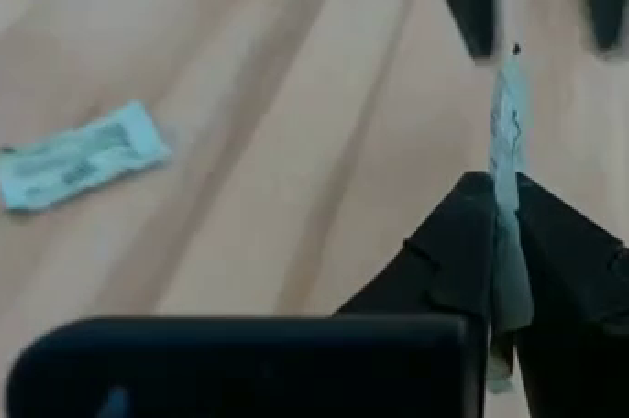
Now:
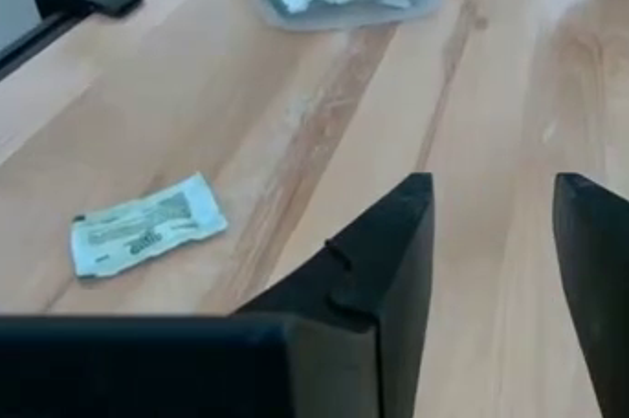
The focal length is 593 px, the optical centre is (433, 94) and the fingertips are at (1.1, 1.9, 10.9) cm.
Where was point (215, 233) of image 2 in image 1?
[156, 161]
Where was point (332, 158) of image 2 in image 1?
[282, 87]
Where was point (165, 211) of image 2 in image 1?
[102, 141]
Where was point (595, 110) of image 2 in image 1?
[563, 32]
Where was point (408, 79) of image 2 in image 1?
[364, 4]
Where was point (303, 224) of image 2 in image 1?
[251, 149]
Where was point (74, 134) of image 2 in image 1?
[3, 65]
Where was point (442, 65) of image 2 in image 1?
out of view
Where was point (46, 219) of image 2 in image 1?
out of view
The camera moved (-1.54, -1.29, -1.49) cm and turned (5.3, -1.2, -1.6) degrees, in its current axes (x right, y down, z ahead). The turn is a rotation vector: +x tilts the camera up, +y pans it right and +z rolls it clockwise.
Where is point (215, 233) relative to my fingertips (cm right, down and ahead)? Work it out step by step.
Match in image 1: (156, 161)
Lens distortion: small
Corrected for the turn = (156, 161) rotated by (-5.3, 1.2, 1.6) degrees = (165, 209)
Shift in x = 165 − 215 = -50 px
Pixels from centre = 165 − 433 = -268 px
Depth = (focal length × move right − pixels from centre × move ahead) / shift = (593 × (-1.54) − (-268) × (-1.49)) / (-50) = (-913.22 − 399.32) / (-50) = -1312.54 / (-50) = 26.3 cm
Right of the camera = (x − centre x) × depth / focal length = (215 − 433) × 26.3 / 593 = -9.7 cm
Down from the camera = (y − centre y) × depth / focal length = (233 − 94) × 26.3 / 593 = 6.2 cm
Offset = (right, down, depth) − fingertips = (-9.7, 6.2, 26.3) − (1.1, 1.9, 10.9) = (-10.8, 4.3, 15.4) cm
If I closed now, would that point be between the fingertips? no
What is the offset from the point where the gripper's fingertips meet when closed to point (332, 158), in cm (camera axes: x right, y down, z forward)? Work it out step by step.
Match in image 1: (282, 87)
Lens distortion: small
Corrected for the turn = (282, 87) rotated by (-5.3, 1.2, 1.6) degrees = (294, 138)
Shift in x = 294 − 332 = -38 px
Pixels from centre = 294 − 433 = -139 px
Depth = (focal length × move right − pixels from centre × move ahead) / shift = (593 × (-1.54) − (-139) × (-1.49)) / (-38) = (-913.22 − 207.11) / (-38) = -1120.33 / (-38) = 29.5 cm
Right of the camera = (x − centre x) × depth / focal length = (332 − 433) × 29.5 / 593 = -5.0 cm
Down from the camera = (y − centre y) × depth / focal length = (158 − 94) × 29.5 / 593 = 3.2 cm
Offset = (right, down, depth) − fingertips = (-5.0, 3.2, 29.5) − (1.1, 1.9, 10.9) = (-6.1, 1.3, 18.6) cm
If I closed now, would that point be between the fingertips? no
